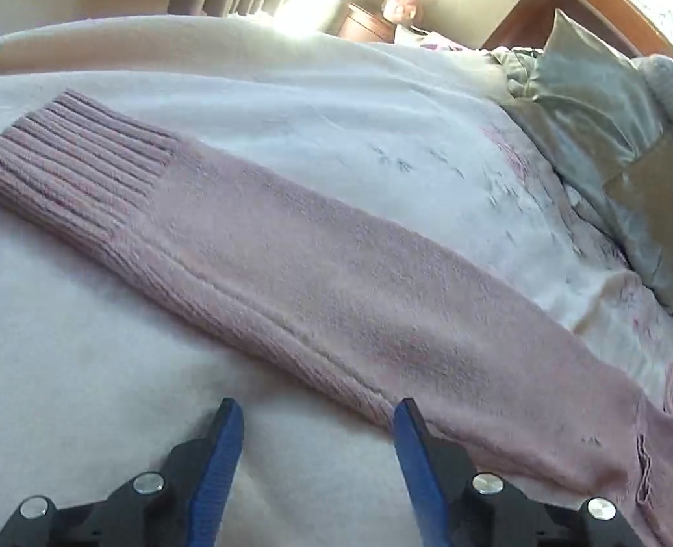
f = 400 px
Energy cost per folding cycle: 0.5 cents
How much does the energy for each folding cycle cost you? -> 0.5 cents
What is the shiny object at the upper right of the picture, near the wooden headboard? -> It is a pillow or cushion with a shiny, satin-like cover.
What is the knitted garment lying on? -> A bed
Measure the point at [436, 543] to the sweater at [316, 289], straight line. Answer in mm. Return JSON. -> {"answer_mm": 124}
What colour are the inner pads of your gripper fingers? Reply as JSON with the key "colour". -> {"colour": "blue"}
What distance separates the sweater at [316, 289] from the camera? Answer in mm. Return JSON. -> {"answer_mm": 178}
